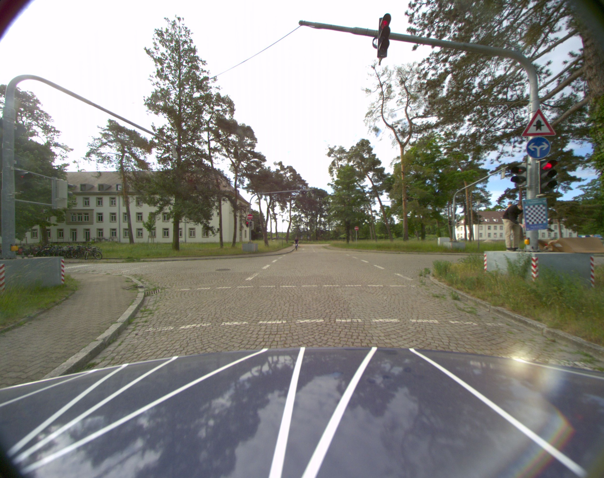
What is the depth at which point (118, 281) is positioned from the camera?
8790 mm

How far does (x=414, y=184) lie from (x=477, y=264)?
27.4 m

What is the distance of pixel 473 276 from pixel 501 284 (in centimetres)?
139

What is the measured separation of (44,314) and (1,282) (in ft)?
4.78

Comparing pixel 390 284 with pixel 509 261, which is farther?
pixel 390 284

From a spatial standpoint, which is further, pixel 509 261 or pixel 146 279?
pixel 146 279

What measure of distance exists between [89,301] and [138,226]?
5145 centimetres

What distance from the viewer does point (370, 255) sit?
69.8 ft

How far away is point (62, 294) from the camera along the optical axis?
6168 mm

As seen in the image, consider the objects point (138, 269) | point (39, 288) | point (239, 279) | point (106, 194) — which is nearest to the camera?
point (39, 288)

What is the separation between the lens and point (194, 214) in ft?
57.2

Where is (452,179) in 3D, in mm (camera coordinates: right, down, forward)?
(21750, -9026, 30881)

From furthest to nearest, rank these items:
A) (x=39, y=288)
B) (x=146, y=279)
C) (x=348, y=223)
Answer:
(x=348, y=223) > (x=146, y=279) > (x=39, y=288)

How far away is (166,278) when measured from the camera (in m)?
9.49

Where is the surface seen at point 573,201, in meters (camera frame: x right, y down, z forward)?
(31.13, -4.58, 24.42)

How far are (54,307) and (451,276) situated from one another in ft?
38.0

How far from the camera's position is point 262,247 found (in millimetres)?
28784

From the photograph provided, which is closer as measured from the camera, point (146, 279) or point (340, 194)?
point (146, 279)

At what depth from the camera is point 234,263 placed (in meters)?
14.6

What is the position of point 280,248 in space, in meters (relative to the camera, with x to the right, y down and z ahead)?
(-3.41, 1.01, 31.62)

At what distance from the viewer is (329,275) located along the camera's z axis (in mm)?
9598

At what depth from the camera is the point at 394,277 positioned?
9.12 metres

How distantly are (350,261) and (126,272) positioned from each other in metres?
13.5
